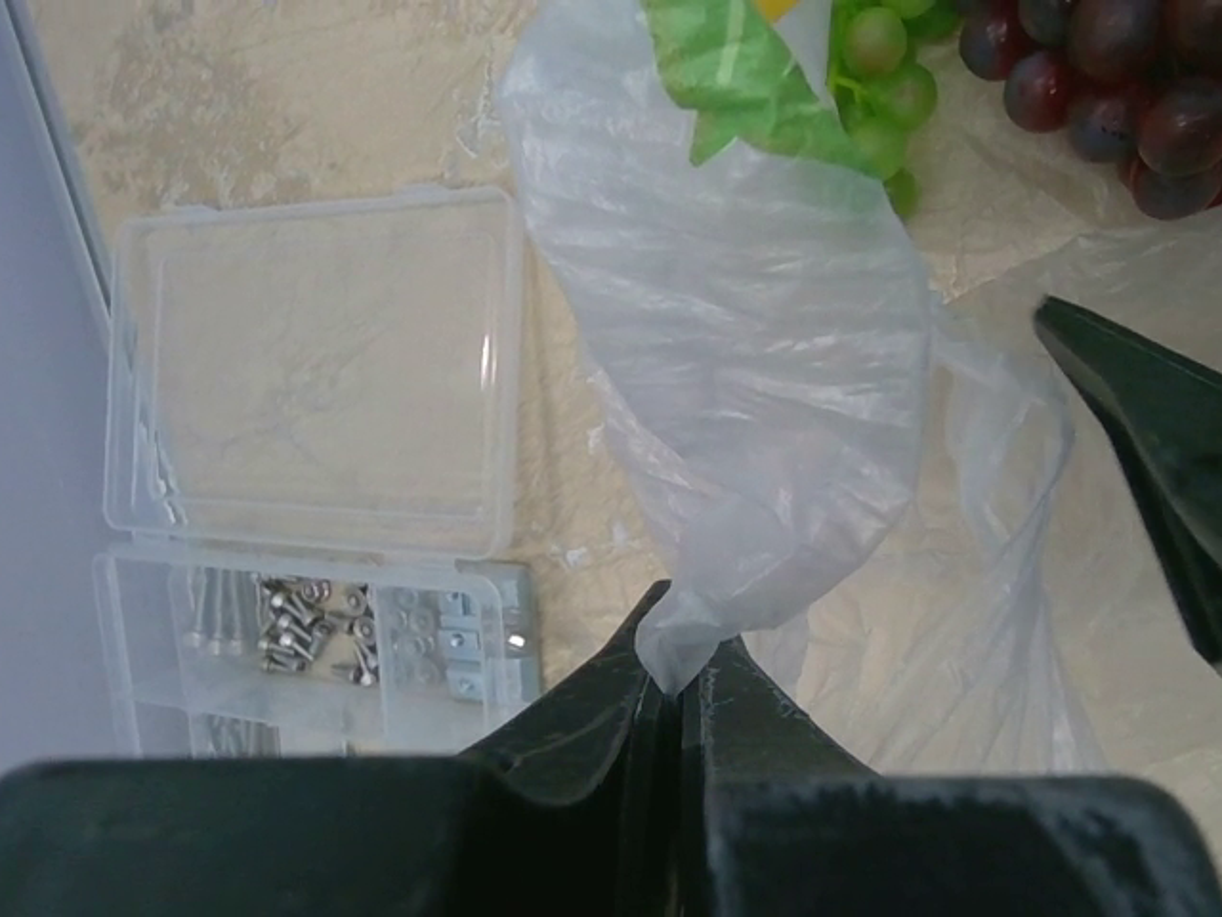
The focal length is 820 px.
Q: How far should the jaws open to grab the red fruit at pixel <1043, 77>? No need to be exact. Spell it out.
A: Sixteen millimetres
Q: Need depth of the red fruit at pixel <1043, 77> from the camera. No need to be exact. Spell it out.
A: One hundred ninety-nine millimetres
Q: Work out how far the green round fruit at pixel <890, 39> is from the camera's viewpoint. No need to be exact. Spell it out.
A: Two hundred twenty-seven millimetres
